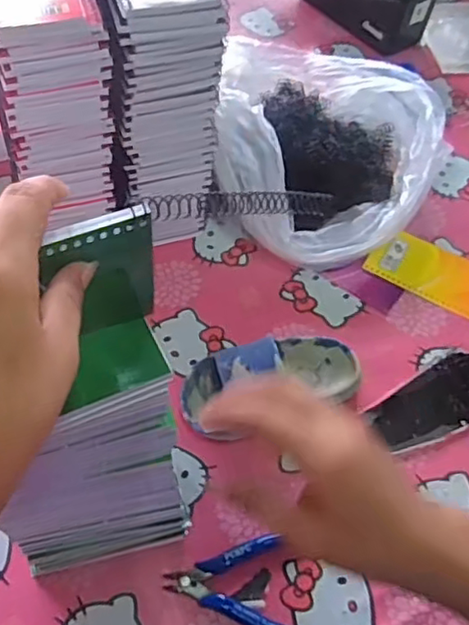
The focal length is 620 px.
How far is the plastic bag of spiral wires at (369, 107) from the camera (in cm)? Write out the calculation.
Opposite edges: (215, 152), (449, 152)
Real size ≈ 27.6 cm
Size in the image = 449 − 215 = 234 px
Distance = focal length × real size ÷ size in the image = 620 × 27.6 ÷ 234 = 73.1 cm
